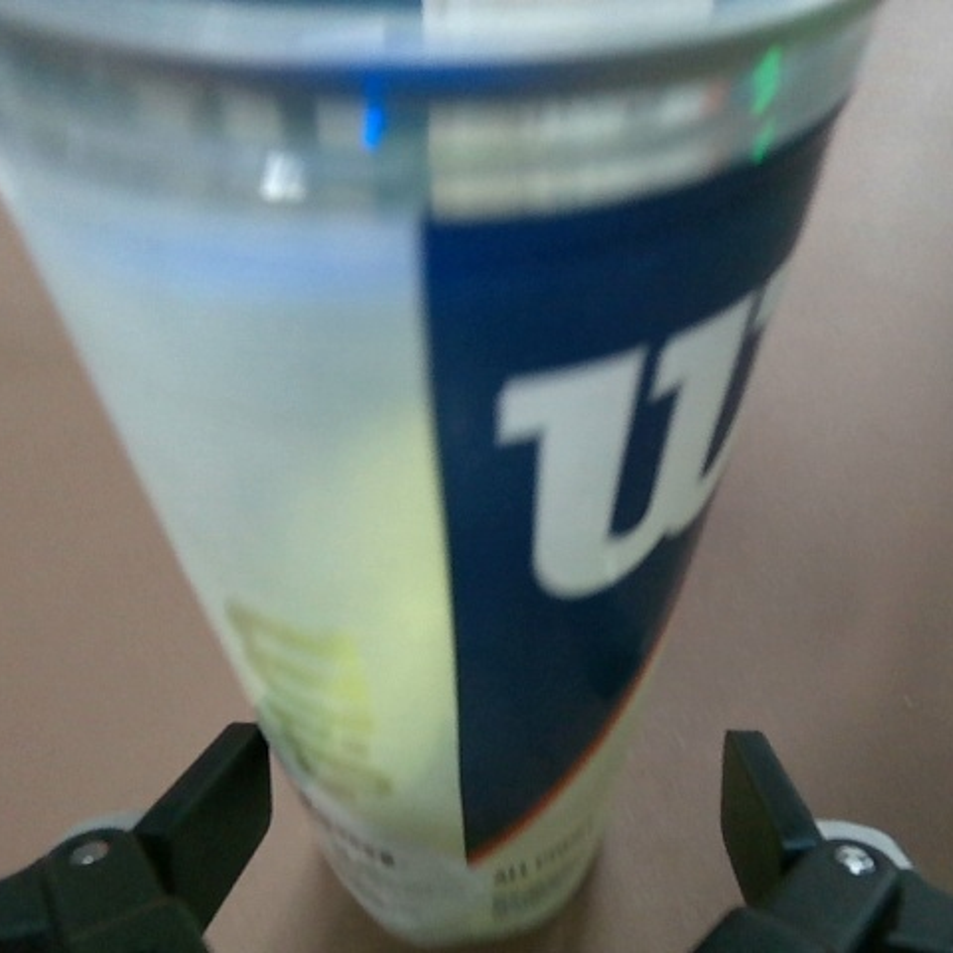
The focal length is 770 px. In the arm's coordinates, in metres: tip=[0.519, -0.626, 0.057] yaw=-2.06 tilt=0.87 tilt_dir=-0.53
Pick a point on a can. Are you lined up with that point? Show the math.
Can: pixel (481, 499)
Spot straight below the gripper: (497, 775)
Offset right in the image ≈ -0.001 m
Offset up in the image ≈ -0.012 m, ignoring height (the point only appears above the landing spot because of the viewpoint)
Image right, in the arm's axes = (cos(yaw), sin(yaw)) = (cos(-2.06), sin(-2.06)) = (-0.470, -0.883)
Image up, in the arm's axes = (-sin(yaw), cos(yaw)) = (0.883, -0.470)
Move = offset right * image right + offset up * image up = -0.001 * (-0.470, -0.883) + (-0.012) * (0.883, -0.470) = (-0.010, 0.007) m
New position = tip + move = (0.519, -0.626) + (-0.010, 0.007) = (0.509, -0.619) m
Length of the move = sqrt((-0.010)^2 + 0.007^2) = 0.012 m
Lined up (within 0.02 m)? 0.012 < 0.02, so yes
